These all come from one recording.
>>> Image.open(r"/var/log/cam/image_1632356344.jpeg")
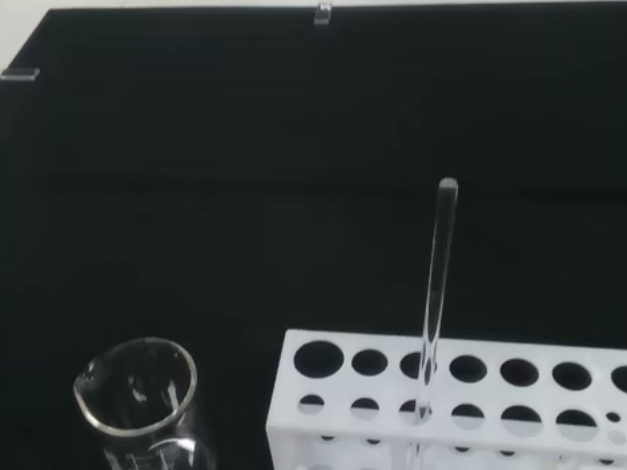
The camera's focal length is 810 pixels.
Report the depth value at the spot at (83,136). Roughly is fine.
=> Around 0.82 m.
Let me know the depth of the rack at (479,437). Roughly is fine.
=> I'd estimate 0.43 m.
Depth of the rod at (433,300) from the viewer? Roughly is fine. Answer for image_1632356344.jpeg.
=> Approximately 0.39 m.
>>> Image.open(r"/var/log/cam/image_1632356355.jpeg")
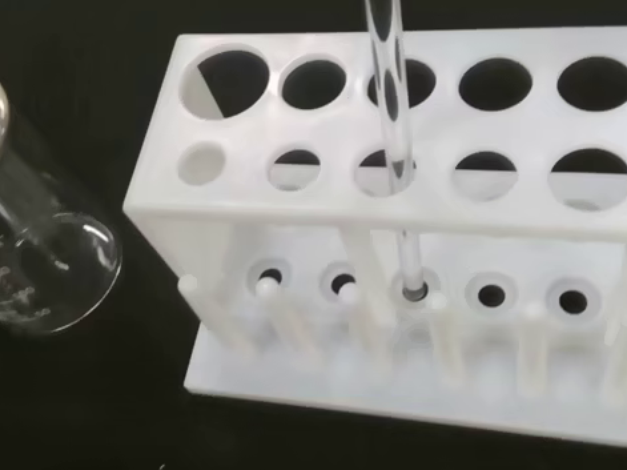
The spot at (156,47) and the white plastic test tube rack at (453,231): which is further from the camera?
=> Farther: the spot at (156,47)
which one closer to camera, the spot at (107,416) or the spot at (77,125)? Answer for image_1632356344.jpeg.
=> The spot at (107,416) is closer to the camera.
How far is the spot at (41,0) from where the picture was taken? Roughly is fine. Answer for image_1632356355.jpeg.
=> I'd say 0.44 m.
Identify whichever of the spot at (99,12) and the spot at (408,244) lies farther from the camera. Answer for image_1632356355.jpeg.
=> My answer is the spot at (99,12).
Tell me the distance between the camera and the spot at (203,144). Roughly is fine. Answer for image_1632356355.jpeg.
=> Roughly 0.26 m.
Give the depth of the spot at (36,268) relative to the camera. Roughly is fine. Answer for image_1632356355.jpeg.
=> I'd estimate 0.31 m.
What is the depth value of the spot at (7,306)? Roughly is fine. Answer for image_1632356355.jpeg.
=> Around 0.31 m.
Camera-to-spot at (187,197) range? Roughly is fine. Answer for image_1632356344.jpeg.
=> Approximately 0.74 m.
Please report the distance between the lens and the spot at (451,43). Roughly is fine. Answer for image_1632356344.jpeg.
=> About 0.89 m from the camera.
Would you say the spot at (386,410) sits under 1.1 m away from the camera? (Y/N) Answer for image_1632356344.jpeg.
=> Y
